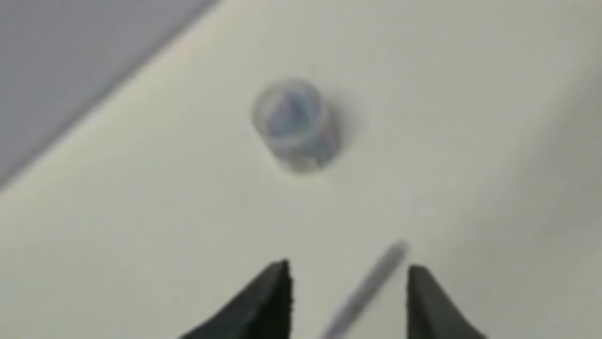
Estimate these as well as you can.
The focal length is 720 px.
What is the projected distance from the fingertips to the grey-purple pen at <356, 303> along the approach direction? Estimated 19.2 centimetres.
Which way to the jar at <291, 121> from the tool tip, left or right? The jar at <291, 121>? left.
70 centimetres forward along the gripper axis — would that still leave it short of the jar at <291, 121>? No.
